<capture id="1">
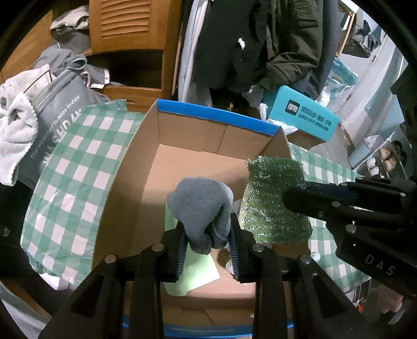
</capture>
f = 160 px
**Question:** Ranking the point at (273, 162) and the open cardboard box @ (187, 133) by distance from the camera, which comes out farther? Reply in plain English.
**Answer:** Of the point at (273, 162) and the open cardboard box @ (187, 133), the one farther from the camera is the open cardboard box @ (187, 133).

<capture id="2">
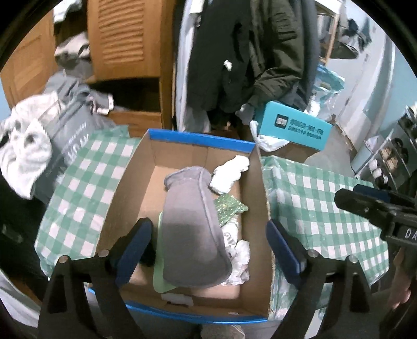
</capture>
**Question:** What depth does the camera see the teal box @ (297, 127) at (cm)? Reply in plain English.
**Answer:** Looking through the camera, the teal box @ (297, 127) is about 54.2 cm away.

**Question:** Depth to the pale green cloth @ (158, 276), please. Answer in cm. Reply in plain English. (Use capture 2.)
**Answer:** The z-distance from the camera to the pale green cloth @ (158, 276) is 23.0 cm.

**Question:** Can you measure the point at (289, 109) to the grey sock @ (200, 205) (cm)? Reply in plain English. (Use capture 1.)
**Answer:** From the point at (289, 109) to the grey sock @ (200, 205) it is 55.7 cm.

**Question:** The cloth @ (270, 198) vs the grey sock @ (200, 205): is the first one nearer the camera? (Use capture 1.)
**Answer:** no

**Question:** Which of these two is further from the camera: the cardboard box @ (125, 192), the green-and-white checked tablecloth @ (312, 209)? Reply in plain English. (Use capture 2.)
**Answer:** Out of the cardboard box @ (125, 192) and the green-and-white checked tablecloth @ (312, 209), the one further from the camera is the green-and-white checked tablecloth.

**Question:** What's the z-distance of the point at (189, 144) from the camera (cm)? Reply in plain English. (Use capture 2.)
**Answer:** The picture puts the point at (189, 144) at a depth of 32.2 cm.

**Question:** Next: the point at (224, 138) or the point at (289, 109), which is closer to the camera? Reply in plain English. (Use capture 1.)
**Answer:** Of the point at (224, 138) and the point at (289, 109), the lower depth value goes to the point at (224, 138).

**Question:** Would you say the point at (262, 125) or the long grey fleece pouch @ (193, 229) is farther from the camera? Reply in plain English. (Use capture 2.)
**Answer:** Between the point at (262, 125) and the long grey fleece pouch @ (193, 229), the greater distance from the camera belongs to the point at (262, 125).

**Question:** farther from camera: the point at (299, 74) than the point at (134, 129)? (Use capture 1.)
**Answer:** yes

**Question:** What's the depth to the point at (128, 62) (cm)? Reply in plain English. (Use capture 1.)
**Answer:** The camera sees the point at (128, 62) at a depth of 62.5 cm.

